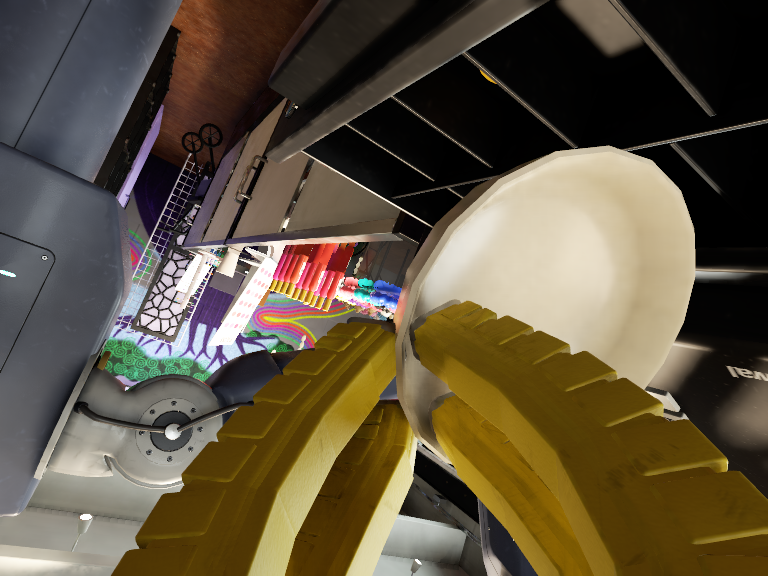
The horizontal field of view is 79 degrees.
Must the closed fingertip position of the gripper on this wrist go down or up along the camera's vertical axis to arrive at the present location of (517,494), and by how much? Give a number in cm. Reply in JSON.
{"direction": "down", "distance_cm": 2.0}

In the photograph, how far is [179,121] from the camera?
3789mm

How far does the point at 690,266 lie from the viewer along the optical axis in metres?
0.15

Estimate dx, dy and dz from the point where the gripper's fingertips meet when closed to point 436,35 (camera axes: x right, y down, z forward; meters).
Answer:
(0.007, -0.110, 0.007)

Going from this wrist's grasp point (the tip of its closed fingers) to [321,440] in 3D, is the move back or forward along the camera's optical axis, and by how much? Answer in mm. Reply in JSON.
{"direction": "back", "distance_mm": 44}

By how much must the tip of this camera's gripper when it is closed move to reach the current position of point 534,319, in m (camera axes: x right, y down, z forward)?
(0.046, -0.016, 0.028)

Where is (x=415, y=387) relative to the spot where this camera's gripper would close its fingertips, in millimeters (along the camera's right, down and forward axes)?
(0, 5, 8)

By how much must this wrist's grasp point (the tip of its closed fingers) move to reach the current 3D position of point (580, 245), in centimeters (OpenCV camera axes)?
(6.1, -4.3, 2.2)

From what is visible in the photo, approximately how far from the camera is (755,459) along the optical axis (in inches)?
10.96

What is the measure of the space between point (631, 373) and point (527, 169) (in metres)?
0.10

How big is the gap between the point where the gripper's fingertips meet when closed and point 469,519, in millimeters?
5552

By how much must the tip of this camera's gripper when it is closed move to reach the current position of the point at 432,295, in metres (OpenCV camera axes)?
(0.006, -0.025, 0.008)

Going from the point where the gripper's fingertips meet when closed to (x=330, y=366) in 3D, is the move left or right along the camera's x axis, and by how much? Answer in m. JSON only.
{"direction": "left", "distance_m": 0.023}

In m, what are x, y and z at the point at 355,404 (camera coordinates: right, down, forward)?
(-0.007, 0.028, 0.112)

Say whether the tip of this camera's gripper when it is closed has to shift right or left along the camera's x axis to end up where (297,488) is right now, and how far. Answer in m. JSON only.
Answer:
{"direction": "left", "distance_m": 0.027}

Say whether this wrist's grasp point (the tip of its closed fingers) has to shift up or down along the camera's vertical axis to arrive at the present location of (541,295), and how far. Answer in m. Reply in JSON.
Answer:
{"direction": "up", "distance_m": 0.025}

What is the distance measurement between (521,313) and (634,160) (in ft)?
0.21

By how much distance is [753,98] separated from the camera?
0.17m

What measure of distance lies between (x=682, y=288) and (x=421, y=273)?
102 millimetres

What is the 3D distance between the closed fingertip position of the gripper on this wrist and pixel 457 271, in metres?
0.04
